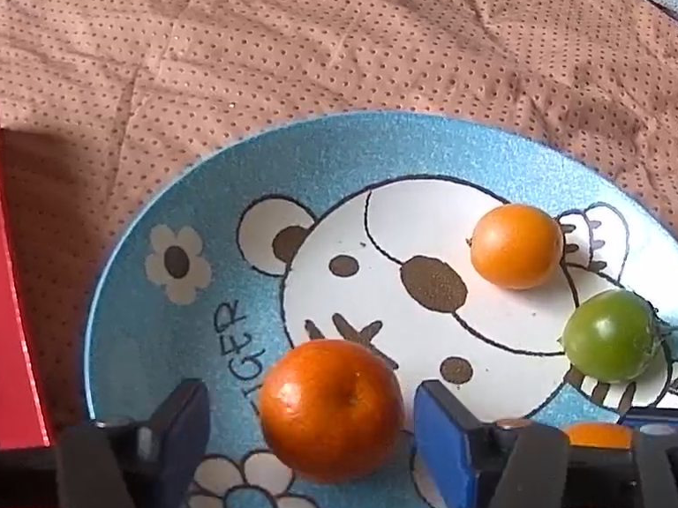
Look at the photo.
### Does the mandarin span more than 5 cm in width? (yes/no)
No

### For the orange tomato located at <516, 247> to reach the location of the blue plate located at <161, 328>, what distances along the camera's left/right, up/down and forward/back are needed?
Left by 11.6 cm, down by 2.5 cm, back by 1.5 cm

### If someone slid the mandarin over to the blue plate located at <161, 328>, would it travel up or down in the frame?
Up

### Toward which side of the frame must the mandarin be moved to get to the blue plate located at <161, 328>? Say left or right.
Left

